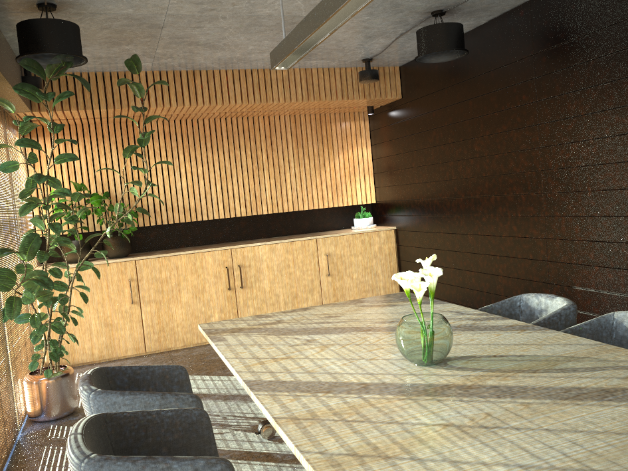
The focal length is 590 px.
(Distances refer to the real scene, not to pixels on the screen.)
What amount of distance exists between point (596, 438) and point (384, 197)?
708cm

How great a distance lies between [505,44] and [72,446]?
212 inches

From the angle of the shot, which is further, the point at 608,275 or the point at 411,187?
the point at 411,187

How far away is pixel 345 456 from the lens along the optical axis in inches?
80.7

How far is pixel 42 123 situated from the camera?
7.47 m

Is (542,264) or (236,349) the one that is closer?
(236,349)

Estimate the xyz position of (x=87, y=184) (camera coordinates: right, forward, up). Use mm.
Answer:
(-3020, 7883, 682)

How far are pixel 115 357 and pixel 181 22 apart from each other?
4325mm

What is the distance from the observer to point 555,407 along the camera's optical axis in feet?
7.53

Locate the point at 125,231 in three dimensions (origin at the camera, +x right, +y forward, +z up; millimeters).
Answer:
(-2460, 7735, 52)

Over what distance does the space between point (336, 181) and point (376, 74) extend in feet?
6.87

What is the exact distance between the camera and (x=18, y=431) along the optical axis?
5.10m

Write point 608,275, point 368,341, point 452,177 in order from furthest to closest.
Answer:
point 452,177 > point 608,275 > point 368,341

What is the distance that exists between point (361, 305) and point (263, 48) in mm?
3284

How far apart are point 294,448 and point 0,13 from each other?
14.0 feet

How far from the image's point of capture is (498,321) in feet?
12.3

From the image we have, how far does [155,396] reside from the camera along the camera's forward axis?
3.15 metres

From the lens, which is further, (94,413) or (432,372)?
(94,413)

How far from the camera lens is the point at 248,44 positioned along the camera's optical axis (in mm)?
6247

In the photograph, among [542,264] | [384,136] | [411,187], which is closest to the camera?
[542,264]

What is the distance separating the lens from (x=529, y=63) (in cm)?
563

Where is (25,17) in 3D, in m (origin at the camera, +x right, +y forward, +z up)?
(-2.34, 4.80, 1.77)

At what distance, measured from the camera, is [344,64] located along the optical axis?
760 cm
